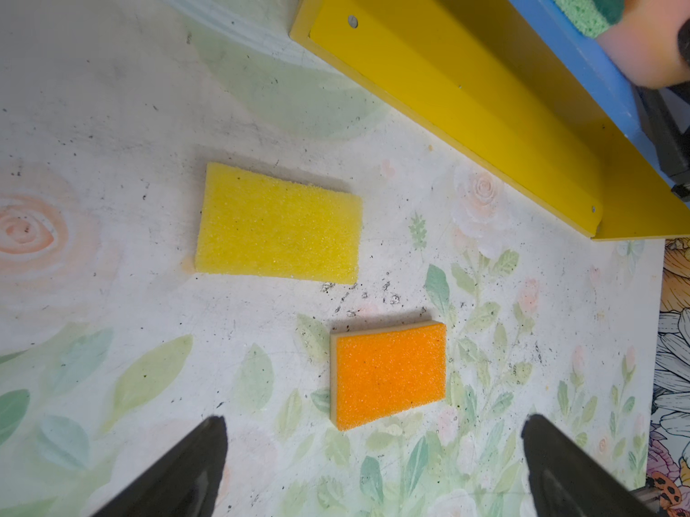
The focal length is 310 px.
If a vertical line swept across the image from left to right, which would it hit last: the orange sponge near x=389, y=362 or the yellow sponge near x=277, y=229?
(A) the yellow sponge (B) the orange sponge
(B) the orange sponge

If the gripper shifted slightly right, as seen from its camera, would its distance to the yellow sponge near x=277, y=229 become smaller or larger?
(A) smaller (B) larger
(B) larger

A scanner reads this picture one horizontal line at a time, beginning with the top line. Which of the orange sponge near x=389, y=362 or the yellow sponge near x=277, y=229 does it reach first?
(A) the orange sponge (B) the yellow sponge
(B) the yellow sponge

